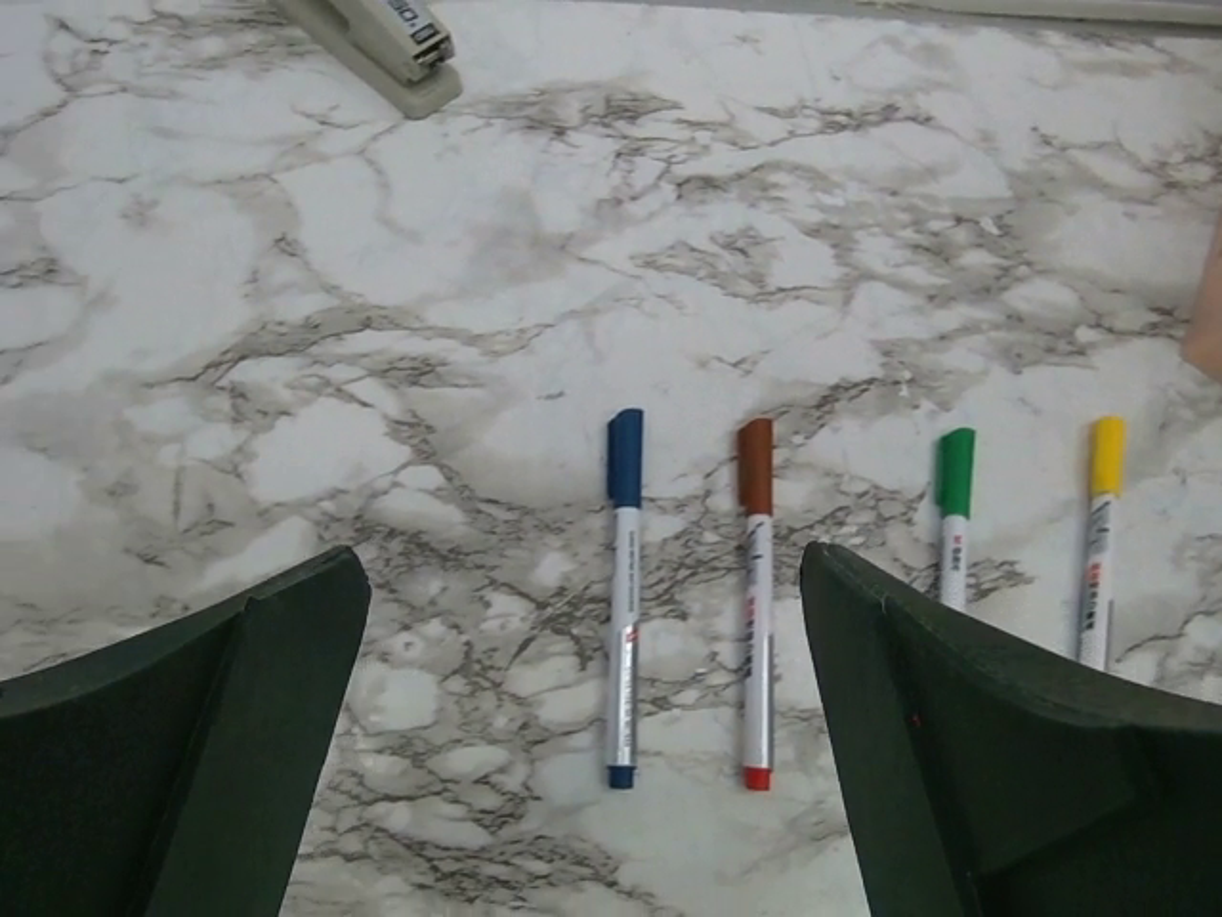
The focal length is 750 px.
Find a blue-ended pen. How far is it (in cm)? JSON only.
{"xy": [625, 430], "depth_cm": 29.6}
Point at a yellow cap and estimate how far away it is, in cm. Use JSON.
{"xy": [1110, 428], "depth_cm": 33.5}
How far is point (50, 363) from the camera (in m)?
0.279
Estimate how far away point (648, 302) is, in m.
0.331
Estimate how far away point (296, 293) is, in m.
0.305
